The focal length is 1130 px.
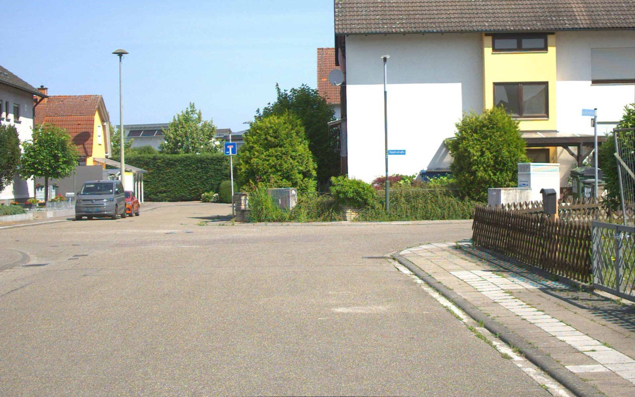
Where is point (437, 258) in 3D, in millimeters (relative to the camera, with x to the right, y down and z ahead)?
(2082, 1076, 19318)

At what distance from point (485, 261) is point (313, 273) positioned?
3.08 metres

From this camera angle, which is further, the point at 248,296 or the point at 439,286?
the point at 439,286

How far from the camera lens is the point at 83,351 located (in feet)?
31.0

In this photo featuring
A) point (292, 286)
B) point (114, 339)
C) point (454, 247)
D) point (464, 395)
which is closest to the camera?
point (464, 395)

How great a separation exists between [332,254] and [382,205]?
14846mm

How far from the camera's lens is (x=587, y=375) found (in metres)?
8.41

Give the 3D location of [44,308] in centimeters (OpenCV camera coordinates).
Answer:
(-309, 129, 1292)

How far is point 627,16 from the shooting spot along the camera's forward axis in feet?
138

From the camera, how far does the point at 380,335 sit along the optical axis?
10601 millimetres

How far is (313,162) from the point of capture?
1709 inches

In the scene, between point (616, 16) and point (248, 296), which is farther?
point (616, 16)

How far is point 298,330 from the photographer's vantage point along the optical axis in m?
10.8

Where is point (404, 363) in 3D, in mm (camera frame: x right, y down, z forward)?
(709, 1332, 8983)

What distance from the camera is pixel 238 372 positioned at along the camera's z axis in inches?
337

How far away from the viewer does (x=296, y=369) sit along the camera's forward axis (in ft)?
28.8

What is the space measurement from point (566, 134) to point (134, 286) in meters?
28.0

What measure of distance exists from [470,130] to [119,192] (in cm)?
2239

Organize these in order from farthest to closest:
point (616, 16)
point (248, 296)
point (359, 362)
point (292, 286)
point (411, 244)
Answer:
point (616, 16) → point (411, 244) → point (292, 286) → point (248, 296) → point (359, 362)

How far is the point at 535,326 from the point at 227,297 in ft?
13.4

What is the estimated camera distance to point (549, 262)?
16.6 metres

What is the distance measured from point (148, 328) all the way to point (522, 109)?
32808 mm

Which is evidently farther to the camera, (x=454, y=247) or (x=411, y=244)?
(x=411, y=244)
